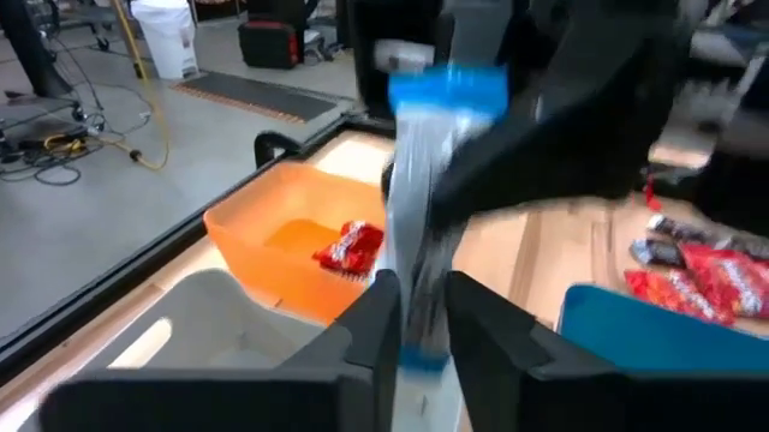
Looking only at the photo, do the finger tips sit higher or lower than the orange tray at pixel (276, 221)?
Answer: lower
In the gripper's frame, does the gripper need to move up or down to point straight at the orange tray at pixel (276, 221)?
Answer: down
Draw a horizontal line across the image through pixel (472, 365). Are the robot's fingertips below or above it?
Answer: above
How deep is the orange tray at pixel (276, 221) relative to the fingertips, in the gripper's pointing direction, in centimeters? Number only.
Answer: 30.1
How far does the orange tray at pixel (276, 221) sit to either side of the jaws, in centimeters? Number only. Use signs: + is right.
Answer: -13.2
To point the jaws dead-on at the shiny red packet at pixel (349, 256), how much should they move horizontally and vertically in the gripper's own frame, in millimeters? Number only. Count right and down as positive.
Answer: -46, 95
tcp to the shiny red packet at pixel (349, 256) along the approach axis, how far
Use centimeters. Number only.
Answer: 22.0
